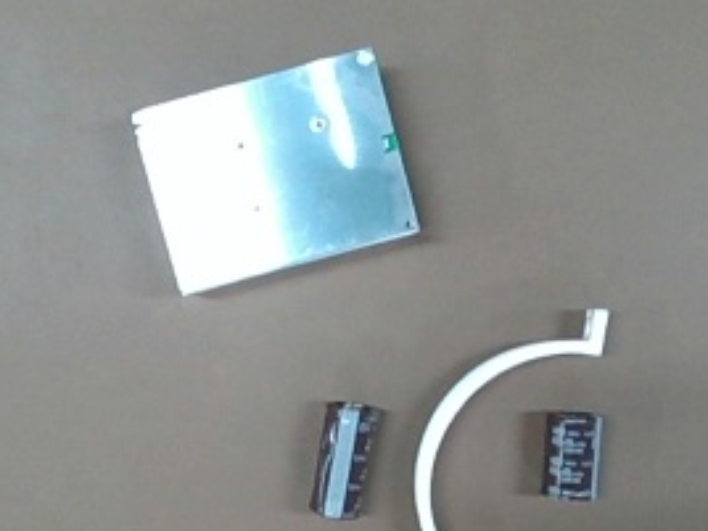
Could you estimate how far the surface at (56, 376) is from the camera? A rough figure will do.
23 inches
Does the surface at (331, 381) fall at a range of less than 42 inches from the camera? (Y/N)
Y
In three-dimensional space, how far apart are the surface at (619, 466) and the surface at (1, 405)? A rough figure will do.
14 inches
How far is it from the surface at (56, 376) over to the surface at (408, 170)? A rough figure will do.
9 inches
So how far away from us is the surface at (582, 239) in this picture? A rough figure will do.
23 inches
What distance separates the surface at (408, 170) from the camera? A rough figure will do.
23 inches
